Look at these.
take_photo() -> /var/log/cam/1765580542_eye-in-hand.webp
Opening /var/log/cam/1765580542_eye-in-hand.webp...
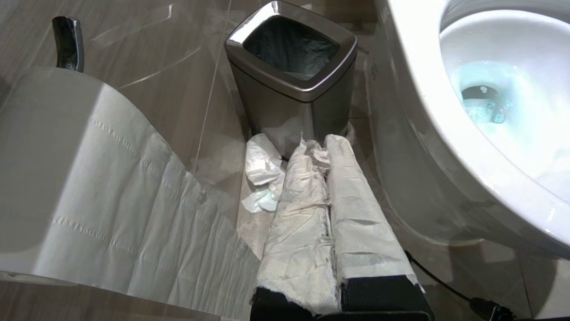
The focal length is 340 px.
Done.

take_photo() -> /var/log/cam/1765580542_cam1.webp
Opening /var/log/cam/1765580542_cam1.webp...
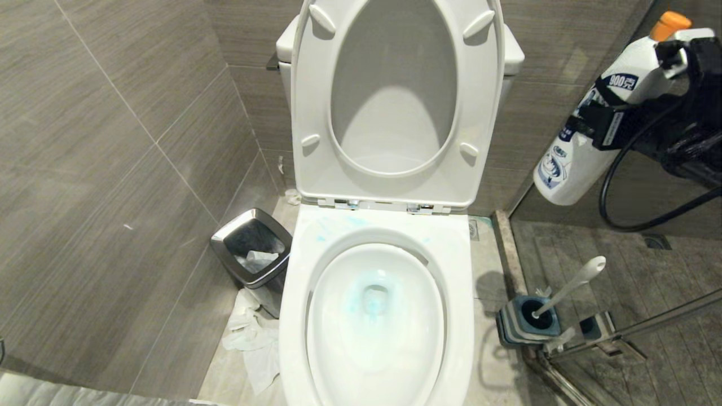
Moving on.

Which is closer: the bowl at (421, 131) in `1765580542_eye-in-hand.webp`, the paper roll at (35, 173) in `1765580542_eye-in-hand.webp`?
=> the paper roll
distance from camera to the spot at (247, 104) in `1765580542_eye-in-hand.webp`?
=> 29.8 inches
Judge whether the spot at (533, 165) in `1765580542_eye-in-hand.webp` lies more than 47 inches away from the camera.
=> no
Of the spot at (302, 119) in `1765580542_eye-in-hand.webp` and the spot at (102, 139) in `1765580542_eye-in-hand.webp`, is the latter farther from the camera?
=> no
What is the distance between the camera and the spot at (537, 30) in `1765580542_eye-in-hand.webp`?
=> 21.4 inches
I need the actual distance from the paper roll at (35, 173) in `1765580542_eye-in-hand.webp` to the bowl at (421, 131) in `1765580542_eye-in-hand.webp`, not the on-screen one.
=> 15.6 inches
